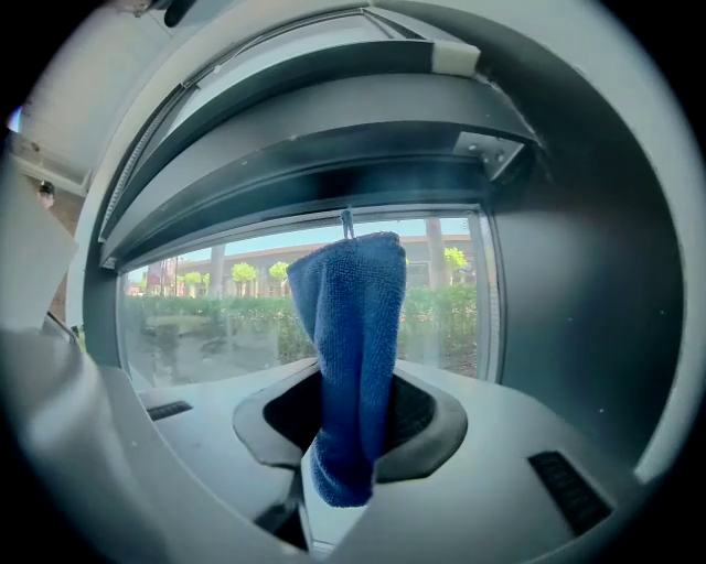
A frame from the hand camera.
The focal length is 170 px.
the blue cloth at x=355, y=354 camera distance (millimeters) = 72
depth reading for the spot at x=314, y=272 (millimeters) = 85
distance to the spot at x=308, y=180 minus distance to the spot at x=316, y=338 (millimeters) = 47
more remote of the spot at x=366, y=188 and the spot at x=339, y=390 = spot at x=366, y=188
viewer distance to the spot at x=392, y=295 (millimeters) = 73
depth at the spot at x=392, y=354 (millimeters) = 70
